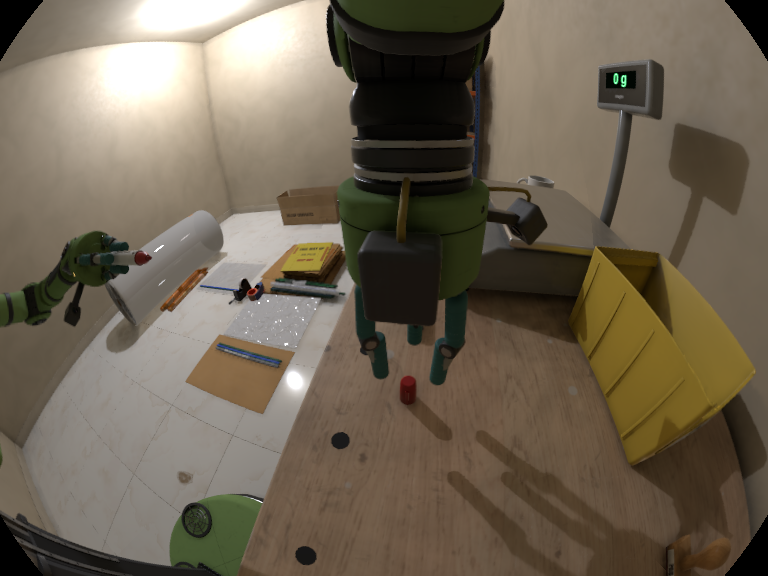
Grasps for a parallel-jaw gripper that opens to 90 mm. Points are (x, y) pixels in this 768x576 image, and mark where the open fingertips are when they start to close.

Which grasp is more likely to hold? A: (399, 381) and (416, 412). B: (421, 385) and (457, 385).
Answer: A

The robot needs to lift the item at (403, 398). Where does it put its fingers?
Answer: [[389, 395], [426, 396]]

